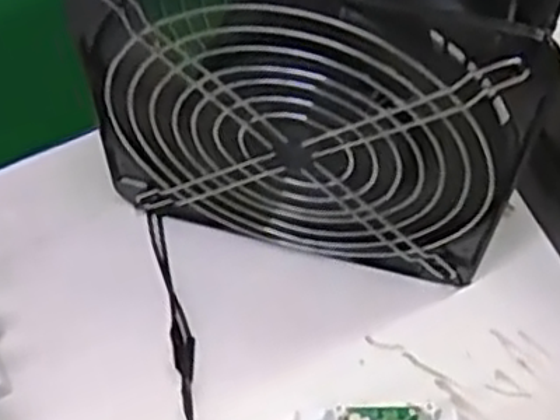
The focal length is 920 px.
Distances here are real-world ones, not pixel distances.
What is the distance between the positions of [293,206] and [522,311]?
10.5 cm

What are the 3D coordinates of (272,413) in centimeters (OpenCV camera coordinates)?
(-0.3, 7.7, 34.7)

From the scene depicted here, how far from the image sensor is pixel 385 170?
0.314 meters

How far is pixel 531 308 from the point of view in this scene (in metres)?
0.371

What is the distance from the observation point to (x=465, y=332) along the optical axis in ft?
1.207

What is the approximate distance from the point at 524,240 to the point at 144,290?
0.159 m

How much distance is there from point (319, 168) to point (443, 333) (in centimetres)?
9.3

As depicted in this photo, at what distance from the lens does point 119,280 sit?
376 millimetres

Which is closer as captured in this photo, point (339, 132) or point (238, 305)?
point (339, 132)

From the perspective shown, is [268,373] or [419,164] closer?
[419,164]

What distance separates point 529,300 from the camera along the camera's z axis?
37.3 cm

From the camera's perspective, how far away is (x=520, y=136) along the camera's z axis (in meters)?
0.284

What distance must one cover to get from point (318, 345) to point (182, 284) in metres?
0.060

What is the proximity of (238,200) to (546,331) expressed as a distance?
0.133 metres

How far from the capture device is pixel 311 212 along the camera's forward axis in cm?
34.5

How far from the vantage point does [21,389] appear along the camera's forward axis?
0.347 meters

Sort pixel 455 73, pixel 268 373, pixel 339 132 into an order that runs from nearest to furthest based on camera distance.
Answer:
pixel 455 73 → pixel 339 132 → pixel 268 373

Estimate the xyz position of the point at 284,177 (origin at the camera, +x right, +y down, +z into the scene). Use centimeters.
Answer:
(0.2, -1.2, 33.4)

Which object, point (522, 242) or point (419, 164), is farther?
point (522, 242)

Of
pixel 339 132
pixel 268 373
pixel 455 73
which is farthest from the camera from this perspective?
pixel 268 373

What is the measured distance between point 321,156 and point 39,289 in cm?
13.6

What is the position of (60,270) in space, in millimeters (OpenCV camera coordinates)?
(-90, 25, 379)

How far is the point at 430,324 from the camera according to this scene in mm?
370
